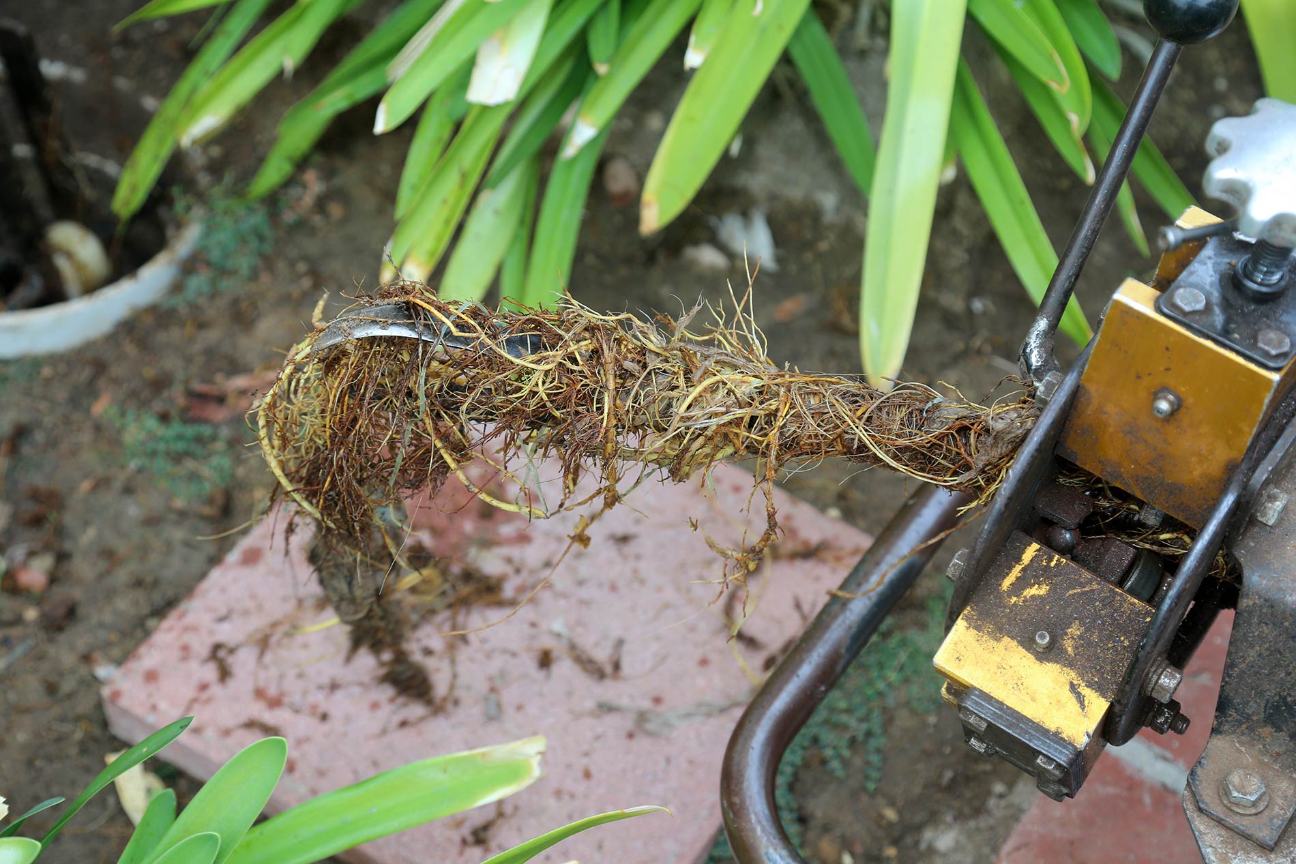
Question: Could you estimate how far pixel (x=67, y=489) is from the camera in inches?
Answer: about 37.4 inches

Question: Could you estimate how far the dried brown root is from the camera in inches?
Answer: about 22.6 inches

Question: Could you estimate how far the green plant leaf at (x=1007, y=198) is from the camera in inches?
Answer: about 33.2 inches

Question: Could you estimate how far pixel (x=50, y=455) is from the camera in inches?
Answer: about 38.1 inches

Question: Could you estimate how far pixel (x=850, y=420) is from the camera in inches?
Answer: about 22.0 inches

